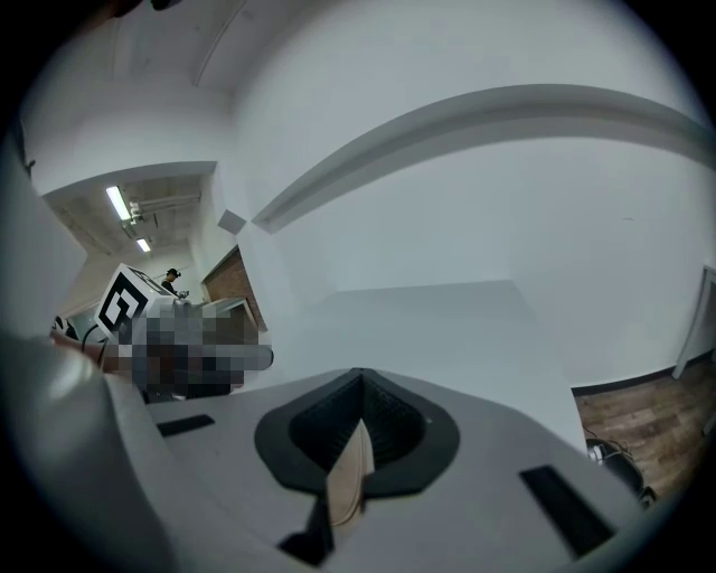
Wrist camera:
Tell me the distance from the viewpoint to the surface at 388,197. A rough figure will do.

Estimated at 84 cm.

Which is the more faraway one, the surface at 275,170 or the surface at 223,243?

The more distant is the surface at 223,243.

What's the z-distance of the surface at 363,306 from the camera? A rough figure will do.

Roughly 84 cm.

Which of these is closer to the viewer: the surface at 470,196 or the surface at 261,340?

The surface at 470,196 is nearer the lens.

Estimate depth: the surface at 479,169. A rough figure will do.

Around 56 cm.

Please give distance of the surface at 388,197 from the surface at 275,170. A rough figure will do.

Around 86 cm.

